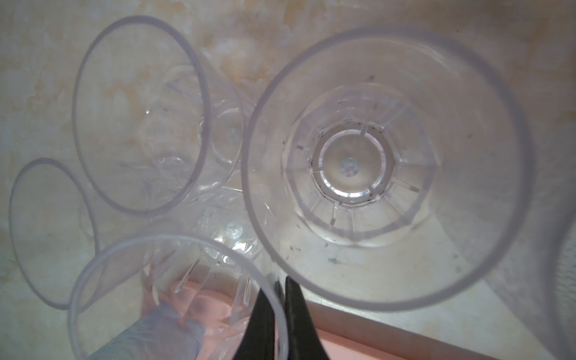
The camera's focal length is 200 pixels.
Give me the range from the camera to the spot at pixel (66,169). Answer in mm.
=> 248 mm.
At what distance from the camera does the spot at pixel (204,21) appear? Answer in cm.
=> 17.8 cm.
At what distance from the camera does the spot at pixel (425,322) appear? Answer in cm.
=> 14.1 cm.
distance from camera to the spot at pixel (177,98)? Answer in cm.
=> 19.2 cm.
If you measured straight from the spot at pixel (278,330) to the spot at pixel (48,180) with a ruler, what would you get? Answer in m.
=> 0.357 m.
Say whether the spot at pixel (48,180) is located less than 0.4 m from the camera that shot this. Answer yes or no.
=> Yes.
